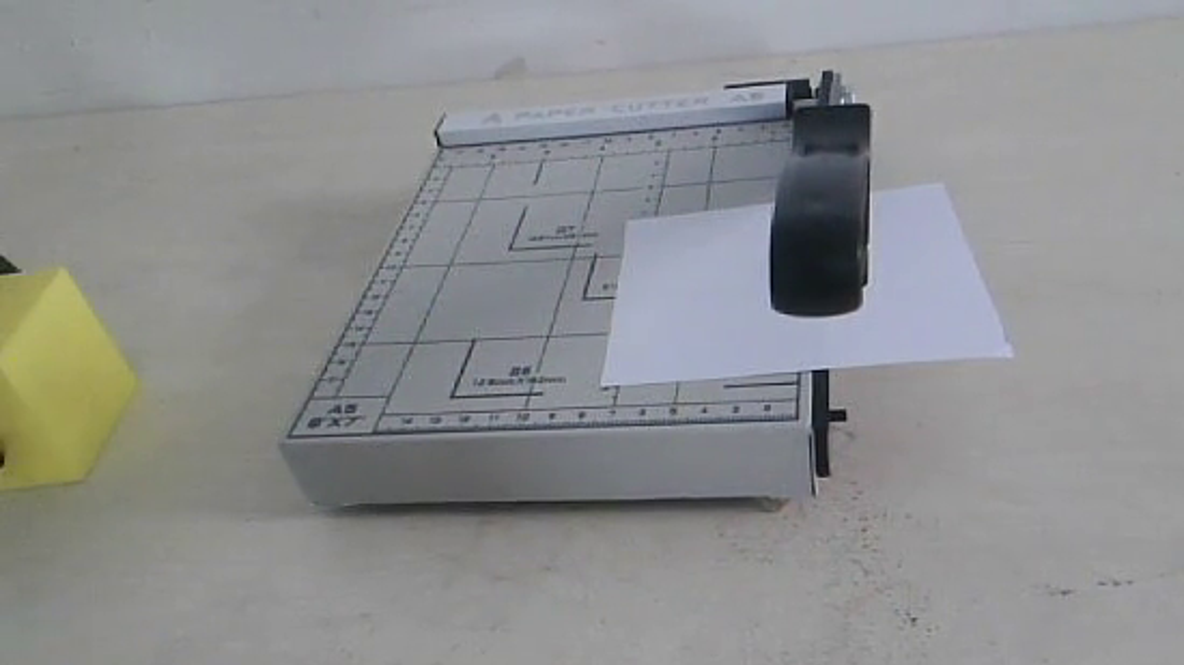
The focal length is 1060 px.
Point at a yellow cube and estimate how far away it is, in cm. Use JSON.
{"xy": [69, 386], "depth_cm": 41.2}
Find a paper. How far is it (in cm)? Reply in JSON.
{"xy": [696, 317], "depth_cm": 37.3}
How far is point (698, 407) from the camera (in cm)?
33.7
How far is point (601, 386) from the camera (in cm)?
35.2
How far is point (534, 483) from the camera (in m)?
0.355
